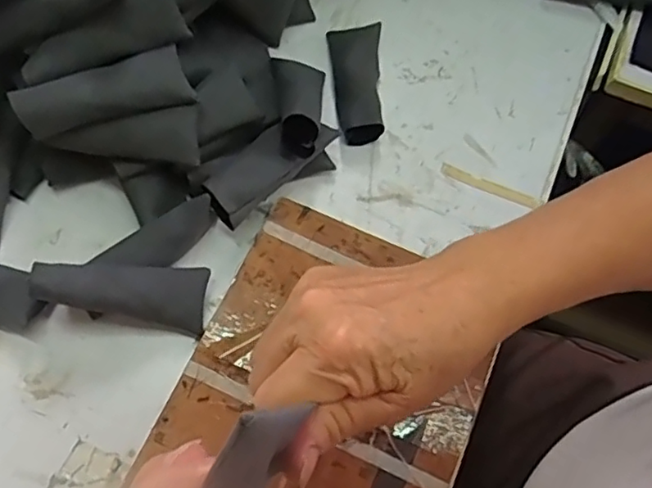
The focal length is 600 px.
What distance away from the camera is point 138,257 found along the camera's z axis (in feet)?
1.28

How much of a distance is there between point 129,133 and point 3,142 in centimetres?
9.6

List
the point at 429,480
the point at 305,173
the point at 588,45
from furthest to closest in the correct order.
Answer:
1. the point at 588,45
2. the point at 305,173
3. the point at 429,480

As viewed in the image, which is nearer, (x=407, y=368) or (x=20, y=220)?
(x=407, y=368)

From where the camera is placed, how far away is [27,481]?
0.36 m

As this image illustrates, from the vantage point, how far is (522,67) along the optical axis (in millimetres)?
491

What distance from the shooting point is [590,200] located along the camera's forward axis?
0.29 metres

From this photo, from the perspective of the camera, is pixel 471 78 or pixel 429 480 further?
pixel 471 78

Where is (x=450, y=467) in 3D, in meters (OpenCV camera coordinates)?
(0.076, 0.136, 0.366)

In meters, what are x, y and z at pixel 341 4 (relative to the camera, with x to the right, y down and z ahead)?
(0.014, -0.205, 0.512)

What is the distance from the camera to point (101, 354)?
1.291 ft

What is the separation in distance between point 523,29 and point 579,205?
0.27 metres

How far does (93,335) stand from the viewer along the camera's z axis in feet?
1.30

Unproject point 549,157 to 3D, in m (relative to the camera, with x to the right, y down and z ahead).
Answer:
(0.172, -0.067, 0.462)

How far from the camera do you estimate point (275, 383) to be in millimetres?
226

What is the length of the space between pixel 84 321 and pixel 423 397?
0.26 m

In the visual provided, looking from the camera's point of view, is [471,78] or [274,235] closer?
[274,235]

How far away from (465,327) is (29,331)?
297 mm

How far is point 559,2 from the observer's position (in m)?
0.51

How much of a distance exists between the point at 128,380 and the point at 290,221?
0.493 feet

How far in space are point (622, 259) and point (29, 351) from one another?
0.35 meters

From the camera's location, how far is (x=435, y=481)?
1.183 ft

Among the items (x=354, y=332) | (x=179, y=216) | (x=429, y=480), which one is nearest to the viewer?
(x=354, y=332)
